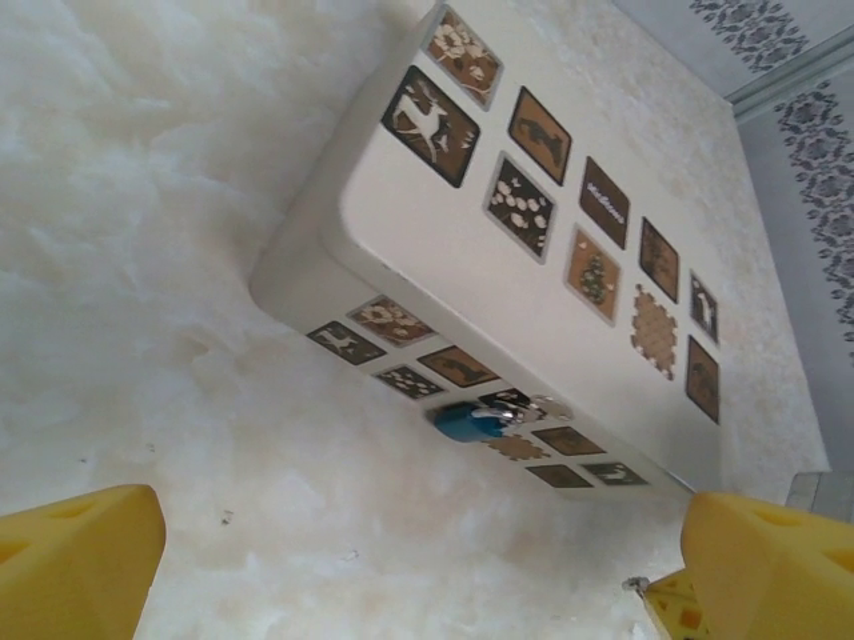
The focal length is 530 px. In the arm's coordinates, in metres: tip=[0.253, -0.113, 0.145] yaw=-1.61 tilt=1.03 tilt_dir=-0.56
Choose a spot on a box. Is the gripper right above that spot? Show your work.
Box: at (475, 247)
Going straight down, the gripper lands at: (189, 522)
Error right in the image ≈ 0.061 m
Error up in the image ≈ 0.097 m
Image right, in the arm's axes = (cos(yaw), sin(yaw)) = (cos(-1.61), sin(-1.61)) = (-0.039, -0.999)
Image up, in the arm's axes = (-sin(yaw), cos(yaw)) = (0.999, -0.039)
Move = error right × image right + error up × image up = 0.061 × (-0.039, -0.999) + 0.097 × (0.999, -0.039) = (0.095, -0.065) m
New position = tip + move = (0.253, -0.113) + (0.095, -0.065) = (0.348, -0.178) m
Distance to move = √(0.095² + (-0.065)²) = 0.115 m
Lined up (within 0.02 m)? 0.115 ≥ 0.02, so no
